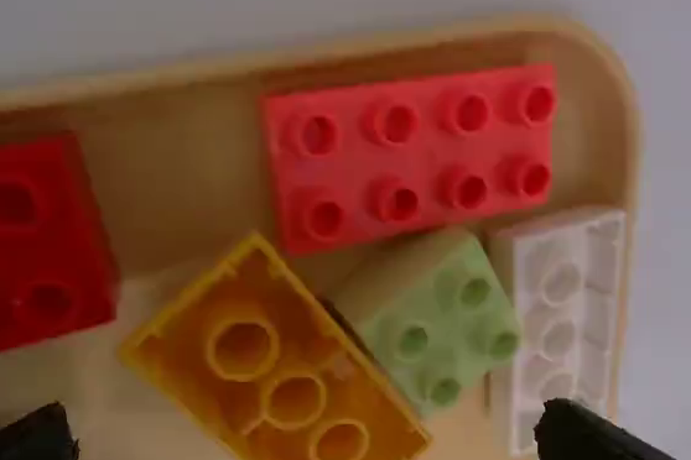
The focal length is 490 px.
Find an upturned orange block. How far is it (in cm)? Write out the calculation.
Location: (284, 379)
Edge pixels: (222, 442), (344, 333)
Size in the image = √((344 - 222)² + (442 - 333)²) = 164 px
Real size ≈ 3.2 cm
Distance from the camera = focal length × real size / size in the image = 490 × 3.2 / 164 = 9.6 cm
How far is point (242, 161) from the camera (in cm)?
10.2
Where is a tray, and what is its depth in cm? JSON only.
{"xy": [185, 137], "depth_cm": 9.7}
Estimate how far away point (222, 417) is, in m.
0.10
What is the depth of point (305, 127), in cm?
9.6
